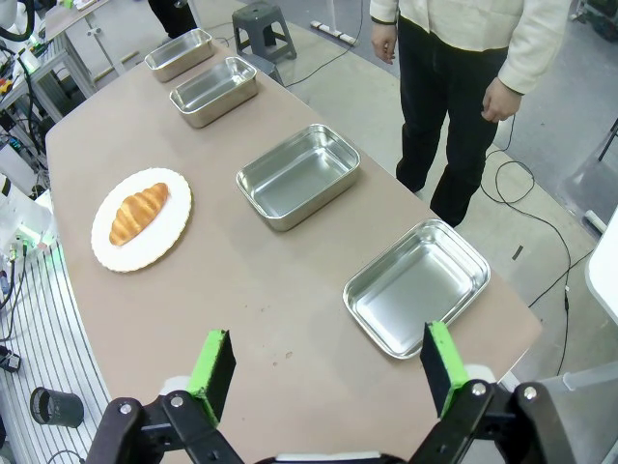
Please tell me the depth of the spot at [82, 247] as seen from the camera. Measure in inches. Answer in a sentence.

The camera sees the spot at [82, 247] at a depth of 23.8 inches.

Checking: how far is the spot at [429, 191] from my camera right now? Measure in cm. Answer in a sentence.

The spot at [429, 191] sits 162.4 centimeters from the camera.

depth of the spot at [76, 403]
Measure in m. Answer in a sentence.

The camera is separated from the spot at [76, 403] by 0.579 meters.

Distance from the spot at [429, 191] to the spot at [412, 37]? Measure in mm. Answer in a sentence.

The 3D distance between the spot at [412, 37] and the spot at [429, 191] comes to 939 millimeters.

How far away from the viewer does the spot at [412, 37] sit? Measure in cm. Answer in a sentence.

From the lens, the spot at [412, 37] is about 79.1 centimeters away.

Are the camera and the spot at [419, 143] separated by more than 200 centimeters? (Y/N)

N

